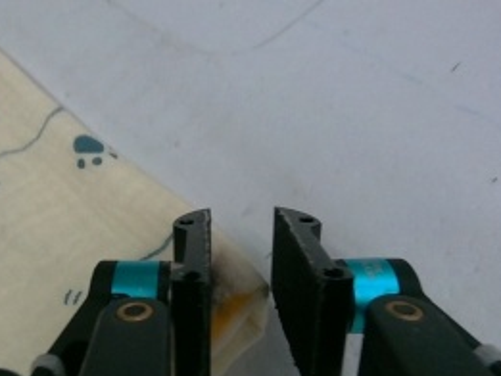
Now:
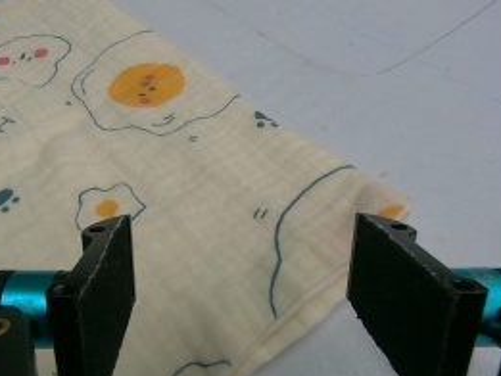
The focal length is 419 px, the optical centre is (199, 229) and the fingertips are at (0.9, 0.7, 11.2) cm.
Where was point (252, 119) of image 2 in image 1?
[71, 153]
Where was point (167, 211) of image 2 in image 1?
out of view
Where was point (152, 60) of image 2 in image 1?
out of view
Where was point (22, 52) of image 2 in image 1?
out of view
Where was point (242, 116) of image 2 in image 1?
[60, 146]
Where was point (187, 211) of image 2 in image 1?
out of view
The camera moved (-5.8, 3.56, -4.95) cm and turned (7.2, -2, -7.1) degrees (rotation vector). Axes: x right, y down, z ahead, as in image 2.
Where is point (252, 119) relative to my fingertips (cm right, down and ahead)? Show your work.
Same point in image 1: (71, 153)
Lens distortion: small
With the camera's turn undone = (71, 153) rotated by (-7.2, 2, 7.1) degrees = (96, 193)
Parallax in x = 96 − 252 = -156 px
Pixels from centre = 96 − 199 = -103 px
Depth = (focal length × move right − pixels from centre × move ahead) / parallax = (419 × (-5.8) − (-103) × (-4.95)) / (-156) = (-2430.2 − 509.85) / (-156) = -2940.05 / (-156) = 18.8 cm
Right of the camera = (x − centre x) × depth / focal length = (252 − 199) × 18.8 / 419 = 2.4 cm
Down from the camera = (y − centre y) × depth / focal length = (119 − 229) × 18.8 / 419 = -4.9 cm
From the fingertips = (right, down, depth) − fingertips = (2.4, -4.9, 18.8) − (0.9, 0.7, 11.2) = (1.5, -5.6, 7.6) cm
Between the fingers? no
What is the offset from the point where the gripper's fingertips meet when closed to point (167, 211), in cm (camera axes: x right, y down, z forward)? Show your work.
Same point in image 1: out of view, so can't triangulate
Depth ≈ 17.1 cm
Right of the camera = (x − centre x) × depth / focal length = (167 − 199) × 17.1 / 419 = -1.3 cm
Down from the camera = (y − centre y) × depth / focal length = (211 − 229) × 17.1 / 419 = -0.7 cm
From the fingertips = (right, down, depth) − fingertips = (-1.3, -0.7, 17.1) − (0.9, 0.7, 11.2) = (-2.2, -1.4, 5.9) cm
Between the fingers? no
